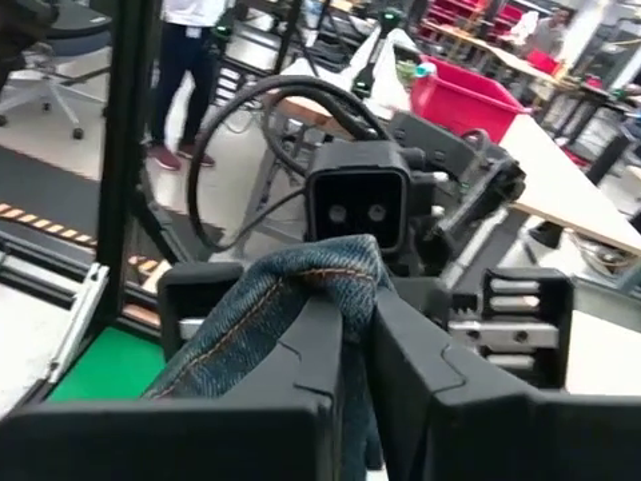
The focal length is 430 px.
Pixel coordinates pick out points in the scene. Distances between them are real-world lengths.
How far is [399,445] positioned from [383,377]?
1.2 centimetres

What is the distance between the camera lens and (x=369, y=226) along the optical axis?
0.222 m

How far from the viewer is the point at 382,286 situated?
10.5 cm

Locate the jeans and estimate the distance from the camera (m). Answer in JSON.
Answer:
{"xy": [323, 289], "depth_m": 0.101}

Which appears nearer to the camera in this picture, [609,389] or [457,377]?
[457,377]

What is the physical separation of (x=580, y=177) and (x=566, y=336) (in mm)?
2233

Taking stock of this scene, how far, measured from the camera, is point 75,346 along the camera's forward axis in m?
0.530

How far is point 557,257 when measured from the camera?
296.2 centimetres

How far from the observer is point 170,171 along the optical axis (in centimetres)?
267.7

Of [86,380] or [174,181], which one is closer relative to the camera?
[86,380]

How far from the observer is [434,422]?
0.061 metres

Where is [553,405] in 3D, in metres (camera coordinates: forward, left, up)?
(0.037, -0.020, -0.014)

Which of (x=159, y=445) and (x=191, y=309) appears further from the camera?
(x=191, y=309)

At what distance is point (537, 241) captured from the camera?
119.47 inches

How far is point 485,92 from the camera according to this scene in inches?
82.63

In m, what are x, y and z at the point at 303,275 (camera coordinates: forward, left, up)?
(0.104, 0.004, -0.008)

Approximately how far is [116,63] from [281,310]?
1.315 feet

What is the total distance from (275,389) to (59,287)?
26.45 inches
